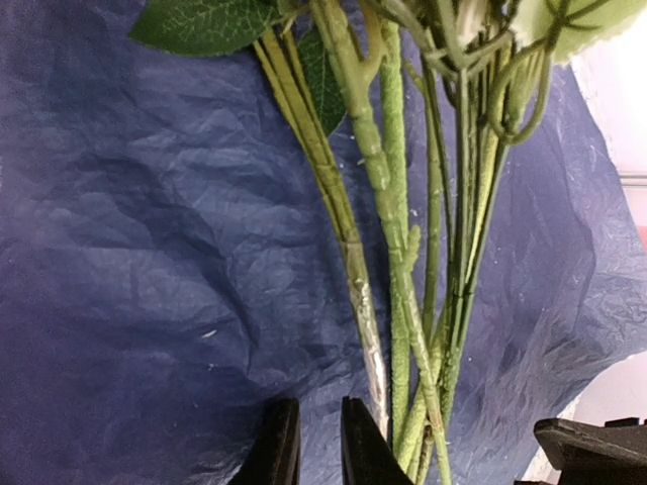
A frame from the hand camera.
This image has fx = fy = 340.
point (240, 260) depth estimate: 3.4 inches
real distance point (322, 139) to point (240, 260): 1.5 inches
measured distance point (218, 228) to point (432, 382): 3.5 inches
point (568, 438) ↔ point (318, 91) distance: 6.7 inches
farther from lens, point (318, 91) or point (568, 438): Point (568, 438)
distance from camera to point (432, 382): 4.4 inches
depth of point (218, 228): 3.2 inches
